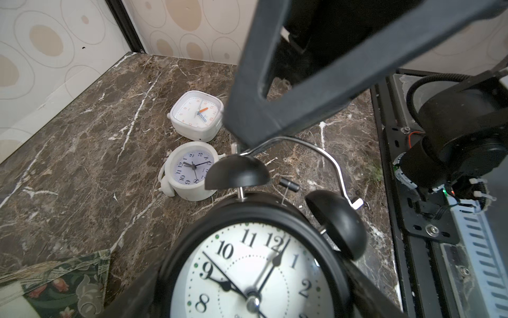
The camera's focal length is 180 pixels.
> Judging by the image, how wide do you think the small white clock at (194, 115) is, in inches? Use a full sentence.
A gripper closing on the small white clock at (194, 115) needs an opening of about 3.9 inches.
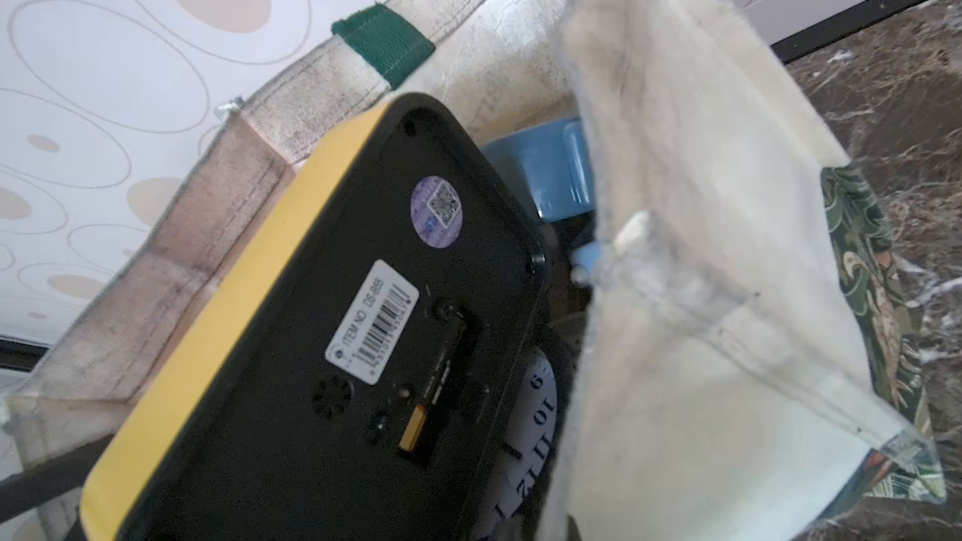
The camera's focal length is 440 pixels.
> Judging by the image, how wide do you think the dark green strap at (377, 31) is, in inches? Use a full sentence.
A gripper closing on the dark green strap at (377, 31) needs an opening of about 1.5 inches.
